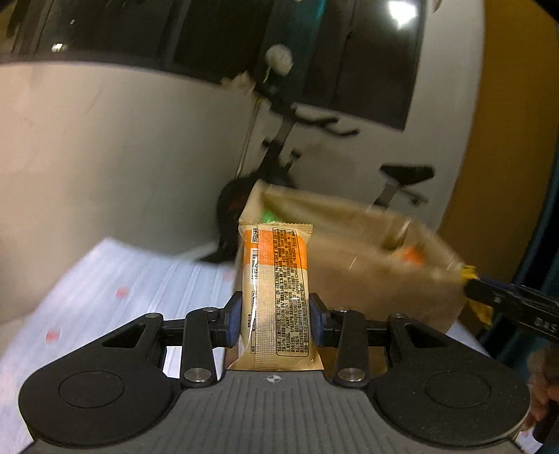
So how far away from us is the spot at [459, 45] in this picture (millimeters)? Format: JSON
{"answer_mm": 873}
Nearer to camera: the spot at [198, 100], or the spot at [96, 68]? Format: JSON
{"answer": "spot at [96, 68]"}
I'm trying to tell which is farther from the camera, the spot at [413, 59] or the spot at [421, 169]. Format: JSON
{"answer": "spot at [413, 59]"}
